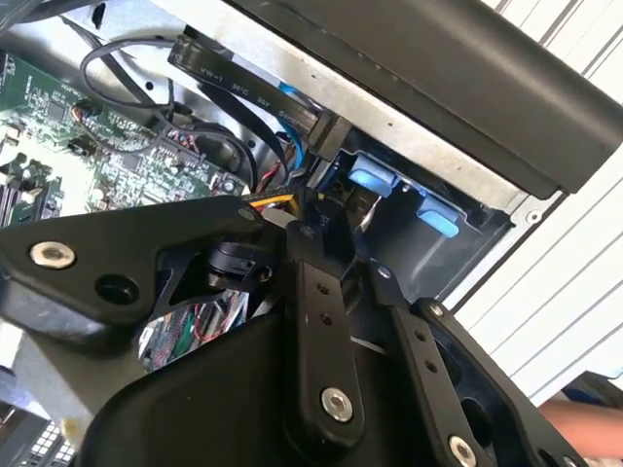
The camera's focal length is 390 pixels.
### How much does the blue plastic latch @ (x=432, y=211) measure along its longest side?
I'd put the blue plastic latch @ (x=432, y=211) at 1.7 centimeters.

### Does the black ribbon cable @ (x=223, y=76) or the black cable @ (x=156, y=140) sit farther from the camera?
Looks like the black cable.

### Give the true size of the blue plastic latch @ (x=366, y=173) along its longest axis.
1.6 centimeters, roughly.

